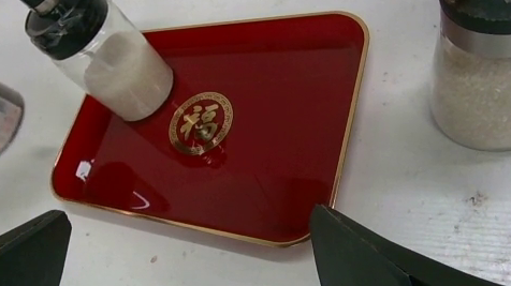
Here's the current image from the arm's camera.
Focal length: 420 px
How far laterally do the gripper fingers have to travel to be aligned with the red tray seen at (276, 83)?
right: 2.4 in
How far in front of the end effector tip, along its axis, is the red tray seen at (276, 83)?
approximately 6.4 in
